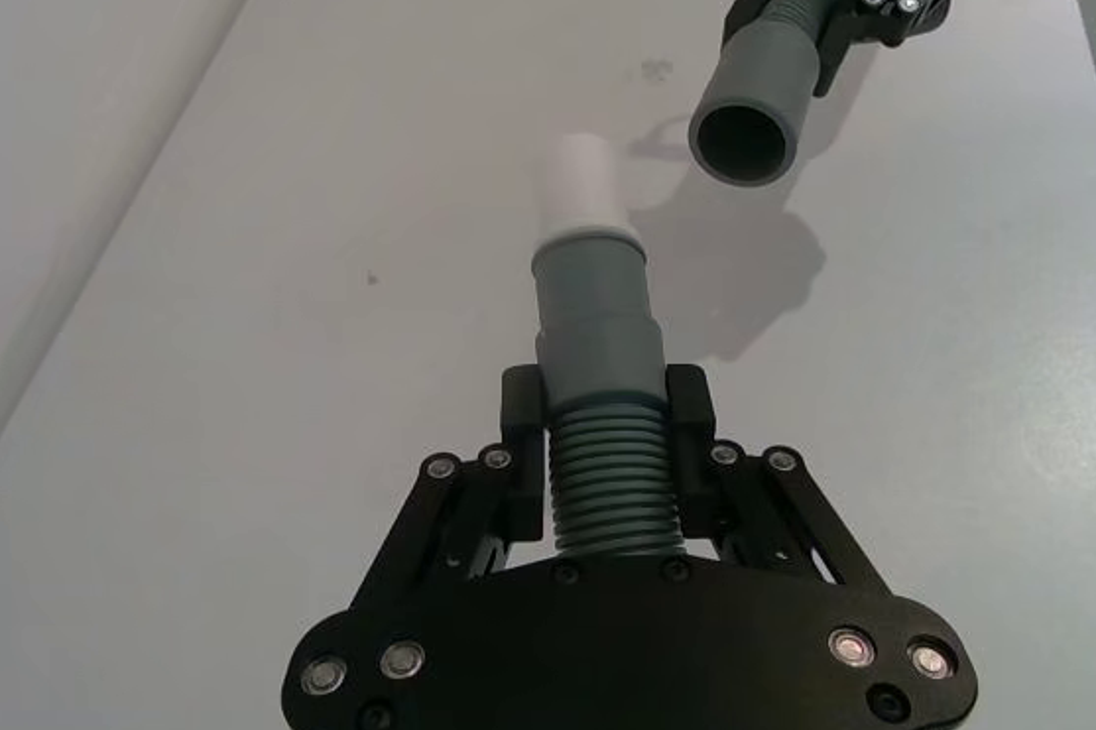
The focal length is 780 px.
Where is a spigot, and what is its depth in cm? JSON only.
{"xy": [583, 183], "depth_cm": 17.2}
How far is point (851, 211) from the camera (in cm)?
33.6
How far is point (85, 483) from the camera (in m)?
0.29
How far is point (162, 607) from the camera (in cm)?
26.0
